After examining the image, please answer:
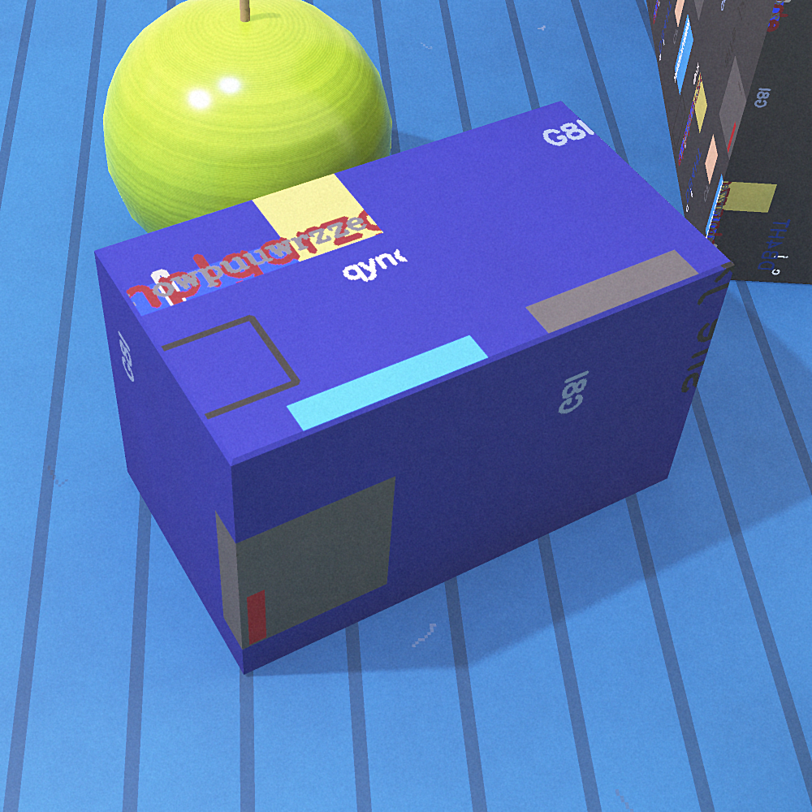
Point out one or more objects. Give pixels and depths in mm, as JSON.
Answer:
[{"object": "box", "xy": [403, 369], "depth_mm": 259}]

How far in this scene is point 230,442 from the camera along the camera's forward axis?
24.4 cm

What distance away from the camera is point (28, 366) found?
35.2 centimetres

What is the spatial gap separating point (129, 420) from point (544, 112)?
0.387 feet

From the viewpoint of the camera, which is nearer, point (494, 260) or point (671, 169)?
point (494, 260)

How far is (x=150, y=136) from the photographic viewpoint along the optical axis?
1.095 ft

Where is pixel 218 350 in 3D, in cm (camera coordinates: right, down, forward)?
(-3.6, -1.1, 25.9)

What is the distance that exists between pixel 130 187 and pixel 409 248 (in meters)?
0.098

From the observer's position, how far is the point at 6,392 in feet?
1.134

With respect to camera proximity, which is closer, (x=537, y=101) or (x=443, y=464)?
(x=443, y=464)

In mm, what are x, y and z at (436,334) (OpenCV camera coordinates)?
(6, -14, 265)

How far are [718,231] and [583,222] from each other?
0.098 metres

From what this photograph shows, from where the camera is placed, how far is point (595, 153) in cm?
30.7

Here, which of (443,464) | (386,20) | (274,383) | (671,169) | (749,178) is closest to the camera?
(274,383)

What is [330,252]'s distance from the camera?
279 millimetres

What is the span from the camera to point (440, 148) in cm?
30.5

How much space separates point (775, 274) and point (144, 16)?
22.7 centimetres

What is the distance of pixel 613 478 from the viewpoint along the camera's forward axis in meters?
0.323
